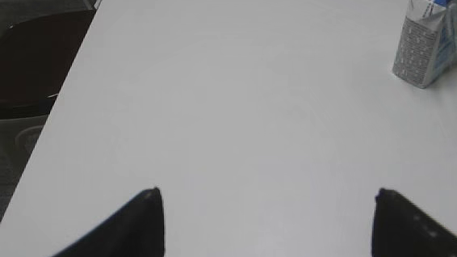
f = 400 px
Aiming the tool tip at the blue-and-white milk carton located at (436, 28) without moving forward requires 153 mm to the right and 19 mm up.
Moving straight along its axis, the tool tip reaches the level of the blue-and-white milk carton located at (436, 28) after 260 mm.
